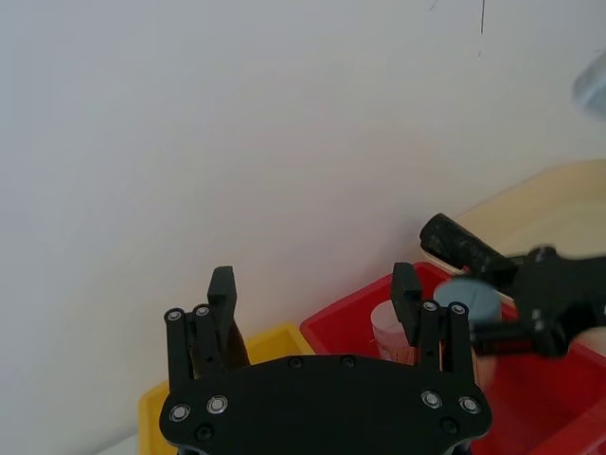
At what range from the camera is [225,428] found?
97 millimetres

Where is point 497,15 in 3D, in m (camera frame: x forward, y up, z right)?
(0.442, 0.256, 0.235)

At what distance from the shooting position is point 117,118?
318 mm

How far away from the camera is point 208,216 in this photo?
380mm

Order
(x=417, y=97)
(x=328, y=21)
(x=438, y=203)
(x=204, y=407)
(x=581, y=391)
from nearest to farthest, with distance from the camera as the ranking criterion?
(x=204, y=407) → (x=581, y=391) → (x=328, y=21) → (x=417, y=97) → (x=438, y=203)

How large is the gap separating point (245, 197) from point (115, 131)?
13.5cm

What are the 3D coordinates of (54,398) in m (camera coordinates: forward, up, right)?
(0.387, -0.178, -0.260)

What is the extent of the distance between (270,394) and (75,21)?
0.319 metres

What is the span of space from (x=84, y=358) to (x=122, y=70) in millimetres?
286

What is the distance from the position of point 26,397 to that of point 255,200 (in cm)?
30.7

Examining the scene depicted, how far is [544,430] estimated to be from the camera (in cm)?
31.4

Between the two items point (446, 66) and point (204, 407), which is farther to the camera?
point (446, 66)

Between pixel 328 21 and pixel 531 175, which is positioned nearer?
pixel 328 21

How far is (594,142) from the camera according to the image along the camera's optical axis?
1.969 feet

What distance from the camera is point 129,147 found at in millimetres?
330

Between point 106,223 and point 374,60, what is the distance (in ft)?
1.040

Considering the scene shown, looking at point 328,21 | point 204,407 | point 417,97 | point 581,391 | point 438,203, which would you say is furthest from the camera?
point 438,203

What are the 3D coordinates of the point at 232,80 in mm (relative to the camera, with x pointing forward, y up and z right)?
(344, 138, -64)

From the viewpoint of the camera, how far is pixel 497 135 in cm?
51.4

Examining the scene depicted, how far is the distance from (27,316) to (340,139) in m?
0.355

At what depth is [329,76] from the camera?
0.382 metres

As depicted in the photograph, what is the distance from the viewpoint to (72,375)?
1.263 feet

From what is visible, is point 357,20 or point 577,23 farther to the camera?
point 577,23
